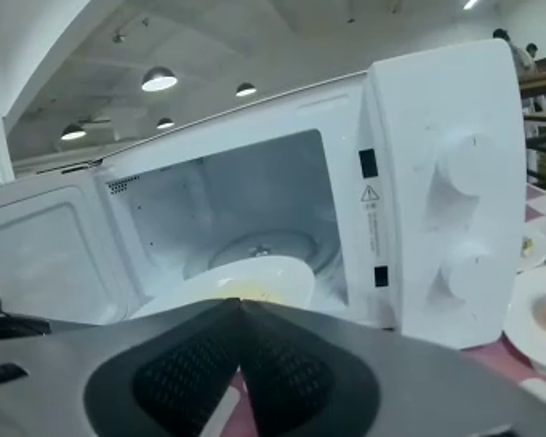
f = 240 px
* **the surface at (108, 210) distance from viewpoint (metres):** 0.28
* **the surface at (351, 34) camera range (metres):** 3.29
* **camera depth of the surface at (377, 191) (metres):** 0.19
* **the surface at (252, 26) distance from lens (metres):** 3.02
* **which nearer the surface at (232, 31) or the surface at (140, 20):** surface at (140, 20)
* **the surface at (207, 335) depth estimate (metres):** 0.08
